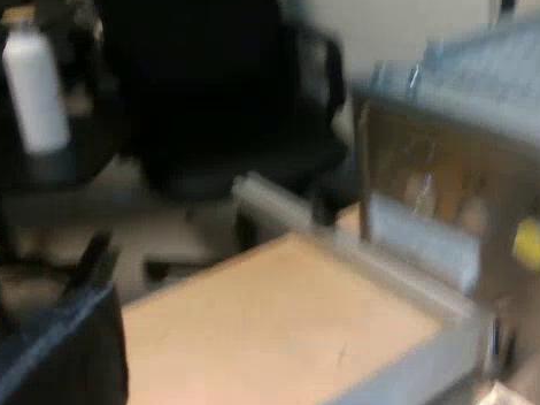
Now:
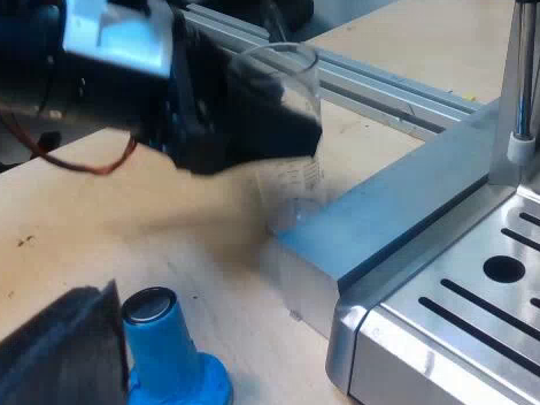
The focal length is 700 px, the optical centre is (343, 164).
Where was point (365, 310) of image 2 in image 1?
out of view
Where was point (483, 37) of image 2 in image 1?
hidden
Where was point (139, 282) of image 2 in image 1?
out of view
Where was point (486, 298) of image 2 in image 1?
out of view
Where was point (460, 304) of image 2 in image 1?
out of view
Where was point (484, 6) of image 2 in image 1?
hidden
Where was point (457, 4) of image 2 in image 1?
hidden
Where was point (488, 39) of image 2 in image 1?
hidden
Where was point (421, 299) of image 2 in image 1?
out of view
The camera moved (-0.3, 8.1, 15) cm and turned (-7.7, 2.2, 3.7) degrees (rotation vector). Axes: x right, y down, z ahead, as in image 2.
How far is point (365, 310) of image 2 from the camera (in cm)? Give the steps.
In image 1: out of view, so can't triangulate
Estimated depth ≈ 31.4 cm
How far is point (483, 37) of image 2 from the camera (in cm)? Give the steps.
In image 1: hidden, so can't triangulate
Estimated depth ≈ 68.5 cm
